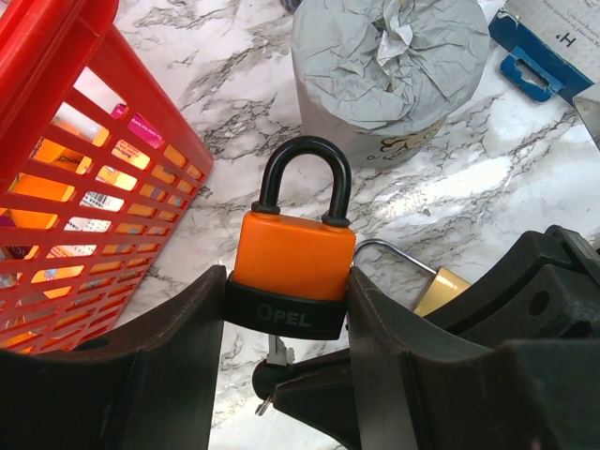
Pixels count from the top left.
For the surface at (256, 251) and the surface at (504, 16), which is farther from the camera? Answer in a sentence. The surface at (504, 16) sits farther back.
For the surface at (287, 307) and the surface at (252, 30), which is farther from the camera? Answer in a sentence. The surface at (252, 30) sits farther back.
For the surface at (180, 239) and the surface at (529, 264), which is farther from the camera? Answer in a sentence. The surface at (180, 239) sits farther back.
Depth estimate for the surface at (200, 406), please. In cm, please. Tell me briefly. Looks like 10.9 centimeters.
